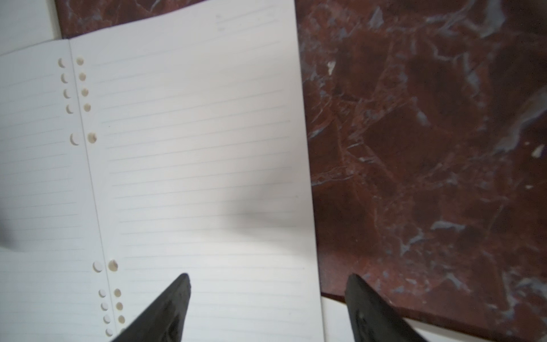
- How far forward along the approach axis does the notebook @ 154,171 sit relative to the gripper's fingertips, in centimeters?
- 5 cm
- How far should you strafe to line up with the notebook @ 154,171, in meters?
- left 0.08 m
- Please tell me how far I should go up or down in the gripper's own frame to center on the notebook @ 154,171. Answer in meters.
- up 0.03 m
